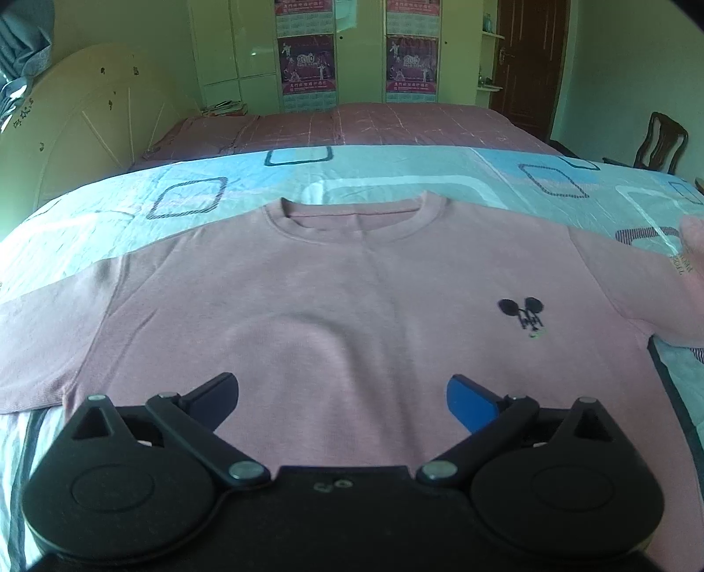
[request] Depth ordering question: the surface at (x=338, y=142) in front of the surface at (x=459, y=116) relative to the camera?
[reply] Yes.
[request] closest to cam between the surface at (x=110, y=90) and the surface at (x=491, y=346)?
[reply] The surface at (x=491, y=346).
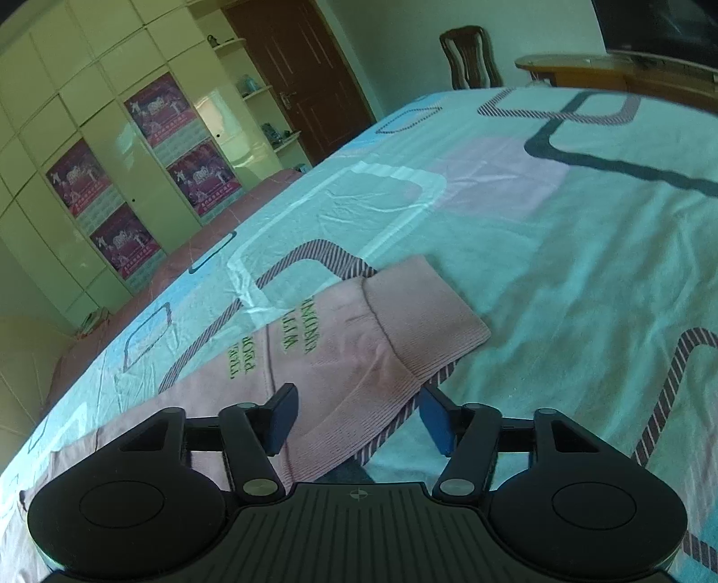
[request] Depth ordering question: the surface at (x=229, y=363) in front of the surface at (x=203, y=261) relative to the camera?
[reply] Yes.
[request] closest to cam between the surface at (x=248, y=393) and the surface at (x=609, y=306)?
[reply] The surface at (x=609, y=306).
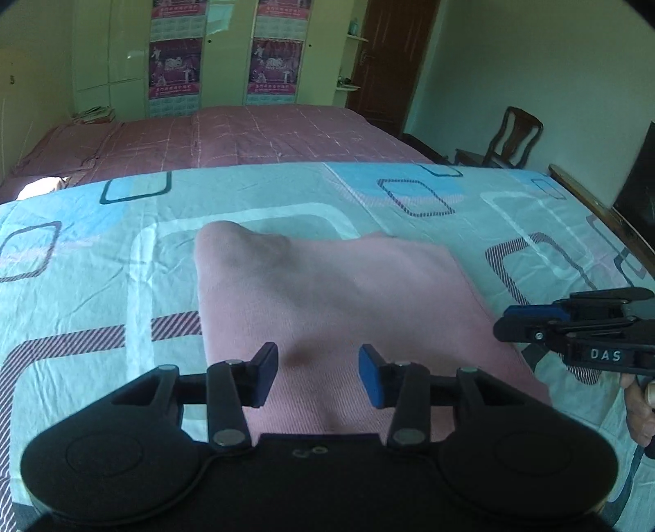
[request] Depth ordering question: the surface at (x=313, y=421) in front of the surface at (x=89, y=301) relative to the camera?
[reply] Yes.
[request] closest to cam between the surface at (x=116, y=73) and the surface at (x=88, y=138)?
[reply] The surface at (x=88, y=138).
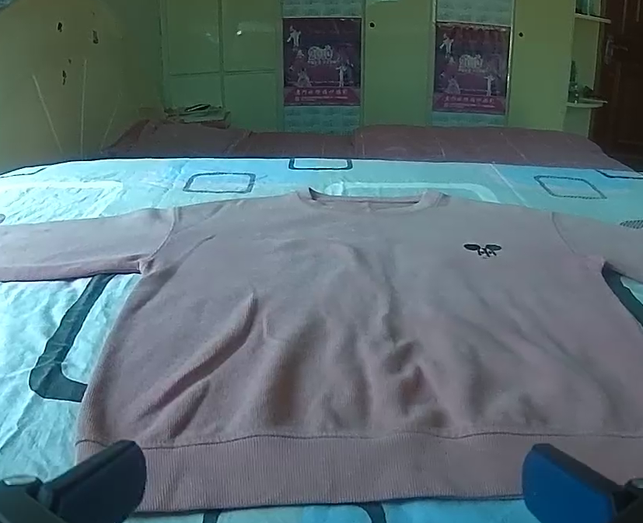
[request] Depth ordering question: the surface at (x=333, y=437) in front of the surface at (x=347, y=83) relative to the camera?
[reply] Yes.
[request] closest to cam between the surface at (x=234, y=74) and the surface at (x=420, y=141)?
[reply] The surface at (x=420, y=141).
